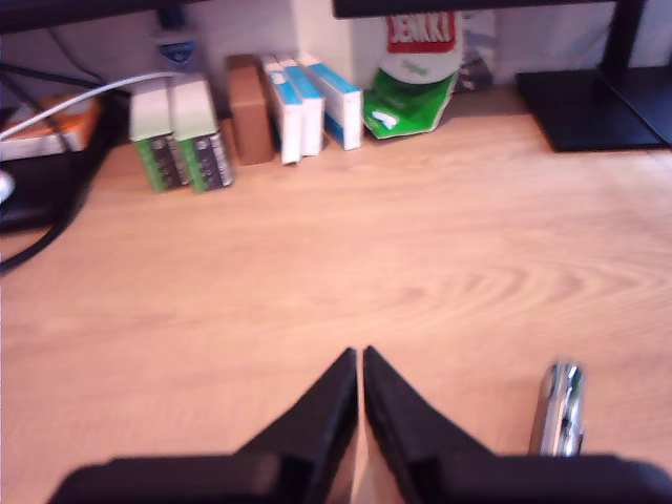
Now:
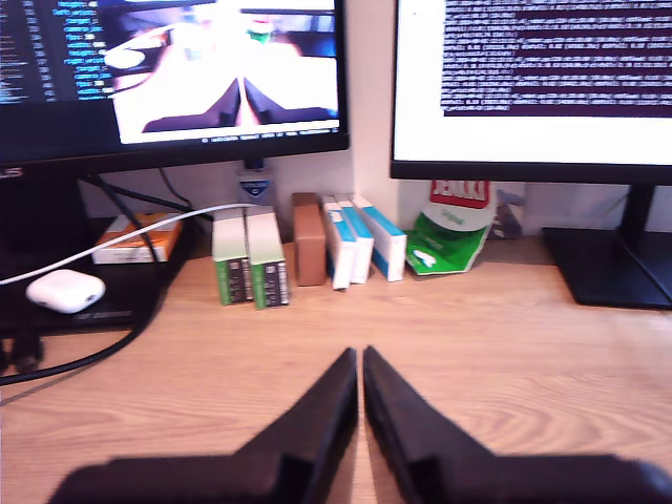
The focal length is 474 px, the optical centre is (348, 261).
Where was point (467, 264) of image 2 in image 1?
[433, 121]
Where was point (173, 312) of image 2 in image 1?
[98, 206]
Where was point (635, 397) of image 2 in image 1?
[620, 243]
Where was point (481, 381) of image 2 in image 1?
[451, 245]
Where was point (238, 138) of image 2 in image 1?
out of view
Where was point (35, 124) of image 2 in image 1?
out of view
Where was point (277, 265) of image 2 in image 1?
[210, 139]
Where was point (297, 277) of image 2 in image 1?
[240, 155]
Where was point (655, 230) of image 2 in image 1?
[641, 65]
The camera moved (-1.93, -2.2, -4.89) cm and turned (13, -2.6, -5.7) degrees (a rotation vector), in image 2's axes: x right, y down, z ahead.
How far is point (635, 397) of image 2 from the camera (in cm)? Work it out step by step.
Match in image 1: (620, 243)
Lens distortion: small
Without the rotation = (620, 243) rotated by (-13, 2.6, 5.7) degrees = (652, 383)
Parallax in x = 652 - 635 = 17 px
Pixels from centre = 652 - 348 = 304 px
Depth = (focal length × move right - pixels from centre × move ahead) / parallax = (474 × (-1.93) - 304 × (-4.89)) / 17 = (-914.82 - (-1486.56)) / 17 = 571.74 / 17 = 33.6 cm
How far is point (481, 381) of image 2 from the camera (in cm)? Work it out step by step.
Match in image 1: (451, 245)
Lens distortion: small
Without the rotation = (451, 245) rotated by (-13, 2.6, 5.7) degrees = (472, 366)
Parallax in y = 366 - 381 = -15 px
Pixels from centre = 366 - 261 = 105 px
Depth = (focal length × move down - pixels from centre × move ahead) / parallax = (474 × (-2.2) - 105 × (-4.89)) / (-15) = (-1042.8 - (-513.45)) / (-15) = -529.35 / (-15) = 35.3 cm
